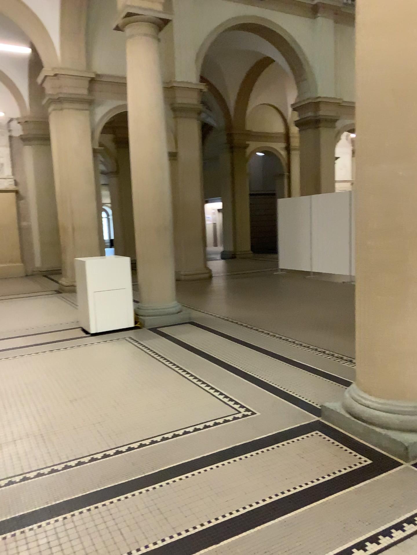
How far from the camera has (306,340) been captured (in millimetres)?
4945

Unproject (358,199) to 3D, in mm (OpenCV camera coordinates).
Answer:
(909, -467, 2828)

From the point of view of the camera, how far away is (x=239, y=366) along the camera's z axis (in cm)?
447

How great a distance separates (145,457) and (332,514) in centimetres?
116

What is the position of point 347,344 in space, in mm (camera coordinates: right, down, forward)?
(1395, 697, 4684)

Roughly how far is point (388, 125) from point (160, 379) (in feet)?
9.23

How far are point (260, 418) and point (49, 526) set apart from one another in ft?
5.18

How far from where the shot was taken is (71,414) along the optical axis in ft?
11.7

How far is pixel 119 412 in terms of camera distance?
356 centimetres

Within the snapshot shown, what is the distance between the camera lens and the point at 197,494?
243cm

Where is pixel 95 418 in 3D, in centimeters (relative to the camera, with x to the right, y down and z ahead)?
(-85, 106, 345)

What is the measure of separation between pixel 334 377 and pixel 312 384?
24 centimetres

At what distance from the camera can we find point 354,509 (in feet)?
7.40

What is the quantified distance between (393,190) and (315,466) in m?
1.67

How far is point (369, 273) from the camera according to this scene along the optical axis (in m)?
2.86

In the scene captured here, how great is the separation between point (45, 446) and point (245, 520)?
1.51 metres

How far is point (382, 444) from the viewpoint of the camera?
2.79m

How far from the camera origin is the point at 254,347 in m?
4.99
